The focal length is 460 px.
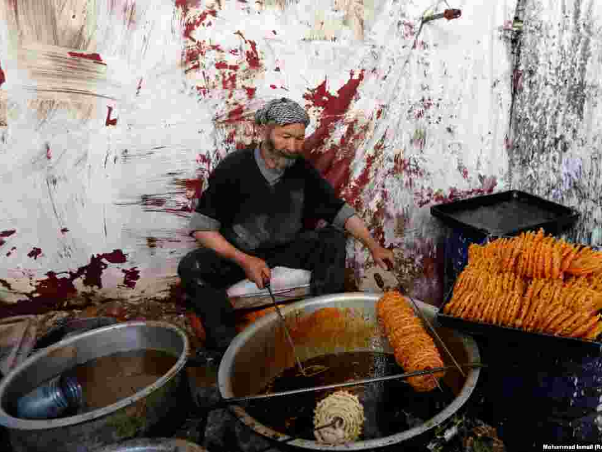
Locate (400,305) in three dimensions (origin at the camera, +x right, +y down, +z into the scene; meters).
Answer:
(0.60, 0.48, 2.79)

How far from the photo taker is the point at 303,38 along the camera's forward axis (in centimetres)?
376

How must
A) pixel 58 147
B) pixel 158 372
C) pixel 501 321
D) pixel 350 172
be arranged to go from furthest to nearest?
pixel 350 172 → pixel 58 147 → pixel 158 372 → pixel 501 321

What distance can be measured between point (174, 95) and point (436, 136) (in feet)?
7.66

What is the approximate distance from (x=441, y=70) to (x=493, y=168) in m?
1.09

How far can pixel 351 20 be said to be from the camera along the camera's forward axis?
3803 mm

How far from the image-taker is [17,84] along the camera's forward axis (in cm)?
332

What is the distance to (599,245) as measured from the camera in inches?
144

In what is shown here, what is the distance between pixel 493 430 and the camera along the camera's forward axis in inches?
101

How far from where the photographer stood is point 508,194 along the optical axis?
428cm

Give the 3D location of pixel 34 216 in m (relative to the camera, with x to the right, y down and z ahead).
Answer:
(-2.08, -0.08, 3.63)

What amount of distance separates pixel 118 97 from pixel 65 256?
136cm

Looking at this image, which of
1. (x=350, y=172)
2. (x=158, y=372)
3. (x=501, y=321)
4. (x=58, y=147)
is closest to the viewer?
(x=501, y=321)

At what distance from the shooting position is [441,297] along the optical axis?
4723 millimetres

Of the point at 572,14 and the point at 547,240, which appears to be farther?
the point at 572,14

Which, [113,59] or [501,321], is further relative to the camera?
[113,59]

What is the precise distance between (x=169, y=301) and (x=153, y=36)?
219 cm

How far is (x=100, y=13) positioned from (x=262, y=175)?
163 cm

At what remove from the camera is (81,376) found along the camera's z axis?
293 cm

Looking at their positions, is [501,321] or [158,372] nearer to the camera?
[501,321]

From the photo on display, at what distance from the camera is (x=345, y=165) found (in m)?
4.16

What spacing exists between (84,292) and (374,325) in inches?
97.9

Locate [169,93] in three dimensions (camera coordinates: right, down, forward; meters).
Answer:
(-1.03, -1.03, 3.62)
